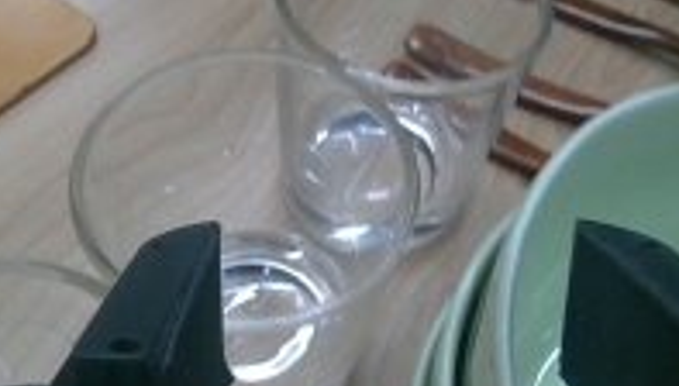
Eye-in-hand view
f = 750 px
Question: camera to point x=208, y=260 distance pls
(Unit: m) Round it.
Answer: 0.09 m

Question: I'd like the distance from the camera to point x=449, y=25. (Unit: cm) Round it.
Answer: 26 cm

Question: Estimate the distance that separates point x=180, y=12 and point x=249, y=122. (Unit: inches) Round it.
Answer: 5 in

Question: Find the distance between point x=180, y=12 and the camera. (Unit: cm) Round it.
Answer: 31 cm

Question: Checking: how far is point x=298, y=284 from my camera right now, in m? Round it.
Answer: 0.23 m

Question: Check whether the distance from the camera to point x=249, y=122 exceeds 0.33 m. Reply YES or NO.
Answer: NO

